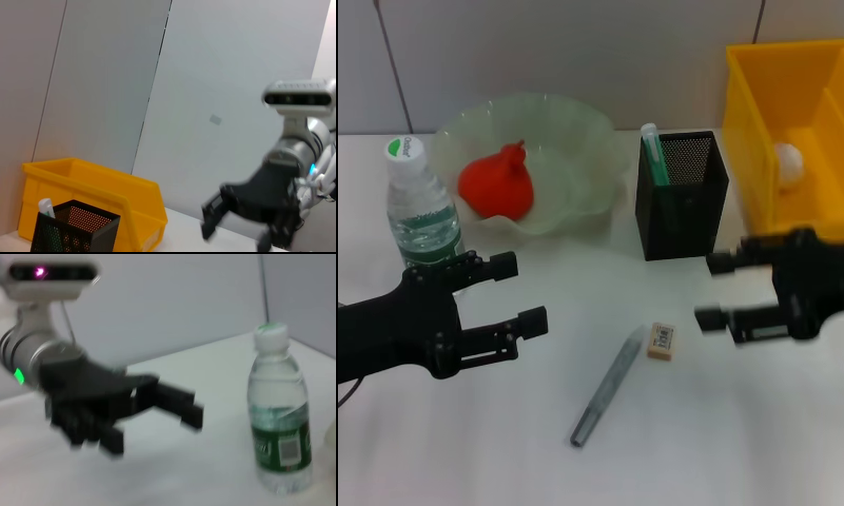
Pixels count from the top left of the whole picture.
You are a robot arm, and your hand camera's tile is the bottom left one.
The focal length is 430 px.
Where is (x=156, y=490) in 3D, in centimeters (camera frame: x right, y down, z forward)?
(-1.4, 12.7, 49.0)

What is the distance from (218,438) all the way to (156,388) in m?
0.198

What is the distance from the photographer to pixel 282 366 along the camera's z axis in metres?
0.394

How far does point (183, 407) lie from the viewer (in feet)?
1.242

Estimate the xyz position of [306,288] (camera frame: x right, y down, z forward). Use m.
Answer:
(0.241, -0.161, 0.736)

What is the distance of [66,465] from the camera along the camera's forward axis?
57.5 cm

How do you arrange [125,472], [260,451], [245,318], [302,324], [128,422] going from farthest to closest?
1. [245,318]
2. [302,324]
3. [128,422]
4. [125,472]
5. [260,451]

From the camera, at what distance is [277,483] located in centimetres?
43.7

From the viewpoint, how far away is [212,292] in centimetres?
85.9

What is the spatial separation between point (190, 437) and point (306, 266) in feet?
1.202

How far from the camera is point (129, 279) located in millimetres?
809

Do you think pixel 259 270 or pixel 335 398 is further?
pixel 259 270

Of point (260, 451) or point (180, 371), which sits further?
point (180, 371)

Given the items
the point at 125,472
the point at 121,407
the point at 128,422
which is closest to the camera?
the point at 121,407

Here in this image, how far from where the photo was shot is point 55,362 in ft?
1.347

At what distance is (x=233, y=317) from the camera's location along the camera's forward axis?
89.2 cm

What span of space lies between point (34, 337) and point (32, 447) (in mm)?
253

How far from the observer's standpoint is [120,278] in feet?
2.639

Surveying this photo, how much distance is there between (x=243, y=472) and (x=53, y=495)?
0.228 m

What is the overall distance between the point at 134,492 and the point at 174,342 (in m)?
0.442

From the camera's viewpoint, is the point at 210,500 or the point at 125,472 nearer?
the point at 210,500

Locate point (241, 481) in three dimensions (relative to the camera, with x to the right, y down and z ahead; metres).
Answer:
(0.083, 0.114, 0.475)

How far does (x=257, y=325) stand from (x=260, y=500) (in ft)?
1.768
